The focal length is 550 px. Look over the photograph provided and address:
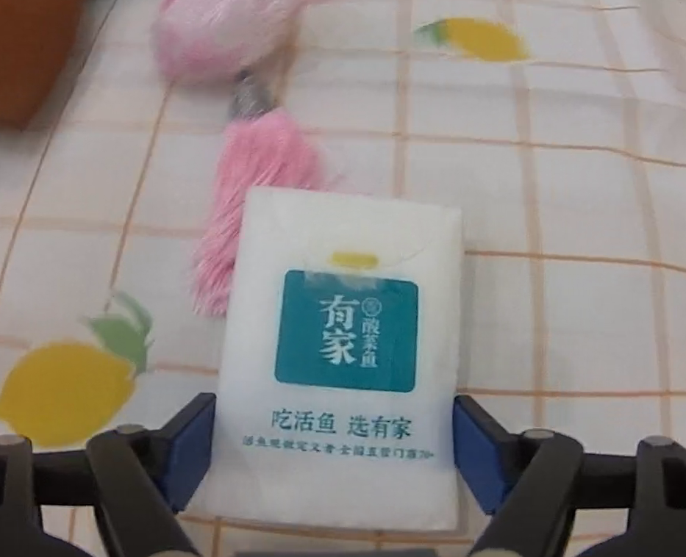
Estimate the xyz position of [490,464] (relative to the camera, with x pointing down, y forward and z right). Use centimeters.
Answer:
(3.8, 10.7, 3.0)

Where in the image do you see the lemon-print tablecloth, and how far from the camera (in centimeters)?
(603, 192), 19.3 centimeters

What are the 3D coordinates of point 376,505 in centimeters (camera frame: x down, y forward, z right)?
(5.7, 13.1, 0.8)

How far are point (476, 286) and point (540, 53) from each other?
119 millimetres

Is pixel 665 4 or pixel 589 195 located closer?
pixel 589 195

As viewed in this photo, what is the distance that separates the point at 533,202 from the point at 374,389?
0.101 meters

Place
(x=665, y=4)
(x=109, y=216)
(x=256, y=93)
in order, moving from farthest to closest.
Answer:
(x=665, y=4) → (x=256, y=93) → (x=109, y=216)

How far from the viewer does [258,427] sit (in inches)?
5.22

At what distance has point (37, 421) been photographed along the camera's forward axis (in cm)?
16.1

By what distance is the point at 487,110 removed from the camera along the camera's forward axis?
20.9 centimetres

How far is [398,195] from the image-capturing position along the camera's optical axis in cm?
19.4

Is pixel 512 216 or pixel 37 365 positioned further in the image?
pixel 512 216

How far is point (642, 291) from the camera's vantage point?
0.588ft

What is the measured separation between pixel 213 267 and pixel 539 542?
0.467 ft

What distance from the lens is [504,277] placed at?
0.597 ft

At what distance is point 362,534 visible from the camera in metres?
0.144

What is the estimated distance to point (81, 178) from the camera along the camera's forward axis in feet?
0.644

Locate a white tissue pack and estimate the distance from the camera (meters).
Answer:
(345, 338), 0.138 meters

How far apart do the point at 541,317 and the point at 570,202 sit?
0.157ft
